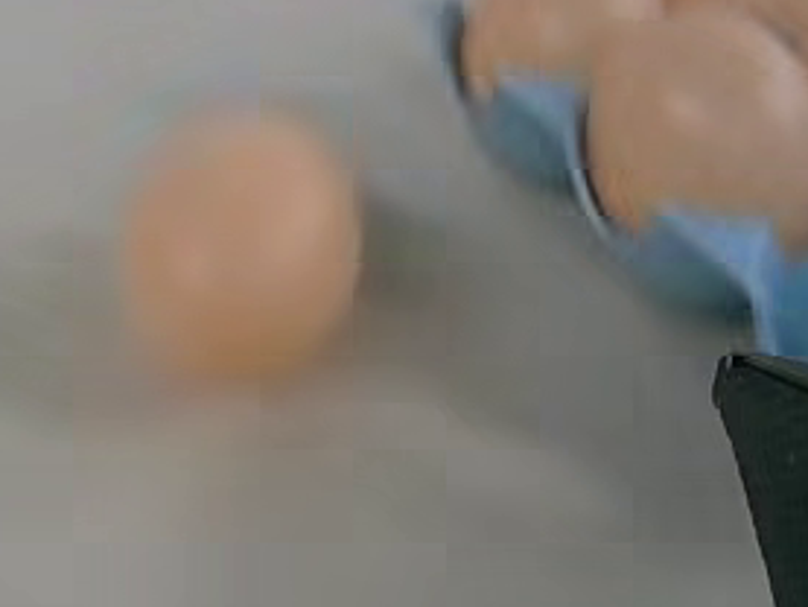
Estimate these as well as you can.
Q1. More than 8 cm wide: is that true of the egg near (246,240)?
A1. no

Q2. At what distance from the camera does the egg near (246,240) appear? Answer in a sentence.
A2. The estimated depth of the egg near (246,240) from the camera is 17.3 cm.

